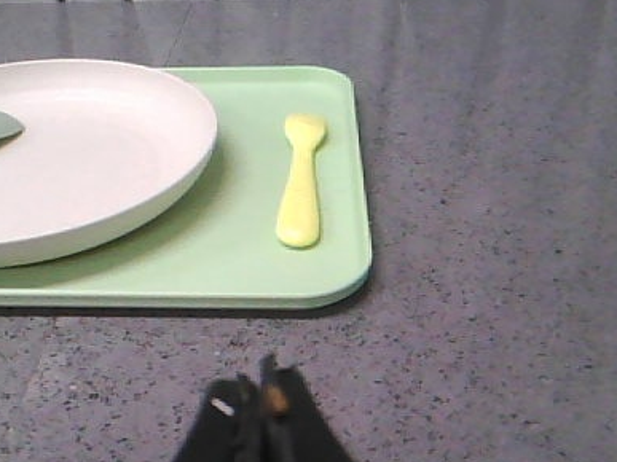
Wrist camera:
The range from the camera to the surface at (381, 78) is 0.58 m.
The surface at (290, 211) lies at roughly 0.41 m from the camera.
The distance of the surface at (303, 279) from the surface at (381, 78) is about 0.26 m.
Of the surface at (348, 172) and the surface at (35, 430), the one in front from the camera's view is the surface at (35, 430).
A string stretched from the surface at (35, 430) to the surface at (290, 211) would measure 0.18 m.
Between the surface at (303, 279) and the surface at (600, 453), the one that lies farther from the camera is the surface at (303, 279).
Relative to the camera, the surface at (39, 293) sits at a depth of 0.34 m.
